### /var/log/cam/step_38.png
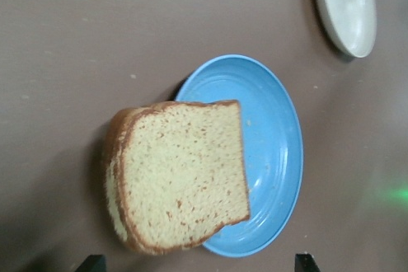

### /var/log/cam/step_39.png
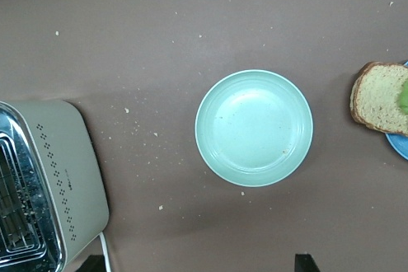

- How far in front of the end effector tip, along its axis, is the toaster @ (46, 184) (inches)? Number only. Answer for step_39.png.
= 9
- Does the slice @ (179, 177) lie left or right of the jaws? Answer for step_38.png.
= left
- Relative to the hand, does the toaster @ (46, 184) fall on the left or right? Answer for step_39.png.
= left
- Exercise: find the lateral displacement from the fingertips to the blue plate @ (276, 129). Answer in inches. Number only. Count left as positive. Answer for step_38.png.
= -3
